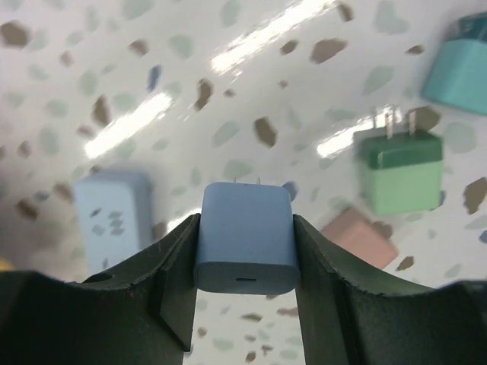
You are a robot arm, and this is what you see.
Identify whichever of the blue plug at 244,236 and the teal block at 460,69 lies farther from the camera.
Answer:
The teal block
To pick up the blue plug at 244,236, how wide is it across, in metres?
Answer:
0.039 m
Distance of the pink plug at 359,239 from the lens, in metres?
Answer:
0.192 m
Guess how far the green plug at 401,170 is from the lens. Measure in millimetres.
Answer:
172 mm
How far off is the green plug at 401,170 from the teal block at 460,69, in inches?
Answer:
2.3 in
